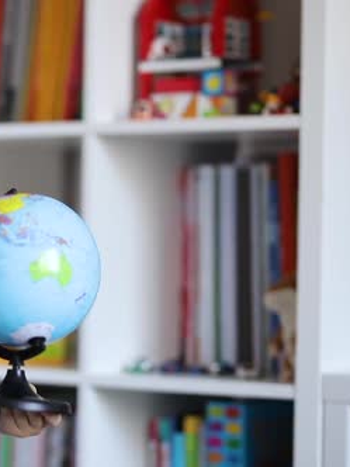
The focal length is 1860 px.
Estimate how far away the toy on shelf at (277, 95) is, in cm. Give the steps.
Edges: (248, 104), (299, 104)
Actual span ≈ 6.0 cm
Span in the image = 299 - 248 = 51 px
Depth = focal length · actual span / span in the image = 1860 · 6.0 / 51 = 218.8 cm
